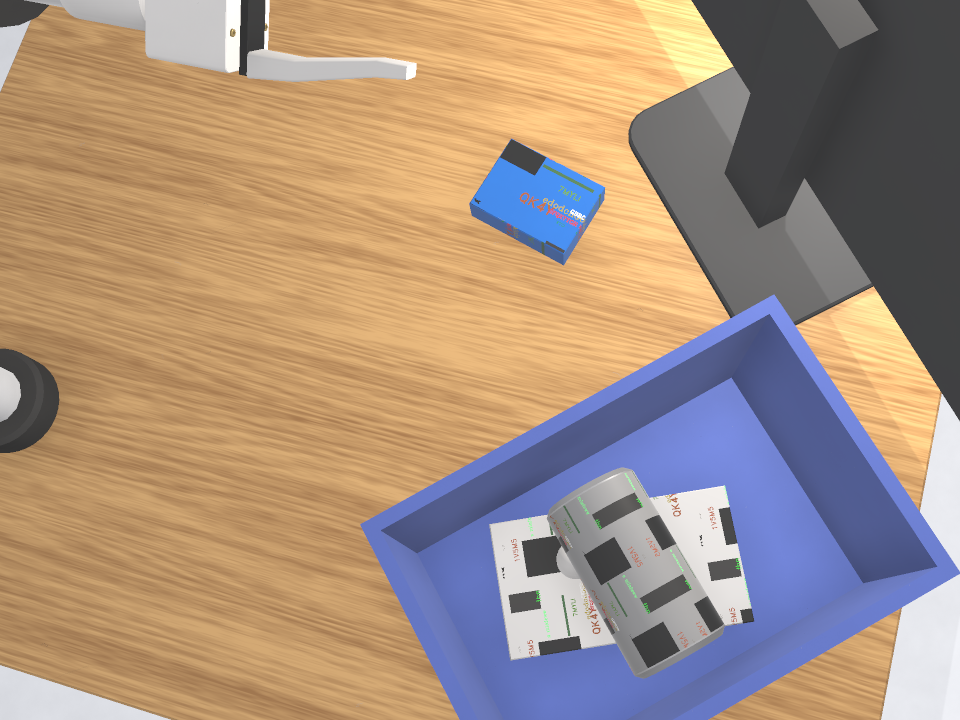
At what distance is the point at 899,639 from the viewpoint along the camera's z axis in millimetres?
1493

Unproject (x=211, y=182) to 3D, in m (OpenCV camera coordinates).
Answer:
(-0.231, -0.153, 0.928)

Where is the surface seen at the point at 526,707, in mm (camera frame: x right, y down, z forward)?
(34, 256, 793)

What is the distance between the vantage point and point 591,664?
0.797 metres

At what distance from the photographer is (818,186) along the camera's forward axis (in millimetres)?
787

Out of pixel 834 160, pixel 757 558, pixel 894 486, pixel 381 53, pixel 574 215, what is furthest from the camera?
pixel 381 53

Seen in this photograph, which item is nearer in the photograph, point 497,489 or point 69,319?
point 497,489

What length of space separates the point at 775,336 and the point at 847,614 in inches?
7.00

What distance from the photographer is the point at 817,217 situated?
86.6cm

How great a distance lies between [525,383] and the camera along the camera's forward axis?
2.820 ft

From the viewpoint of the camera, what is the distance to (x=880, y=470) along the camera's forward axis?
0.653 m

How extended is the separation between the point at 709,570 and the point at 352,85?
510 millimetres

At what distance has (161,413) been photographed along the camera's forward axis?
877 millimetres

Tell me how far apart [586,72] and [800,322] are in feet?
0.924

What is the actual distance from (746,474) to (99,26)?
691 mm

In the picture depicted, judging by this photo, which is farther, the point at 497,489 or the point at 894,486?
the point at 497,489

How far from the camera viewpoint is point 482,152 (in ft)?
3.001
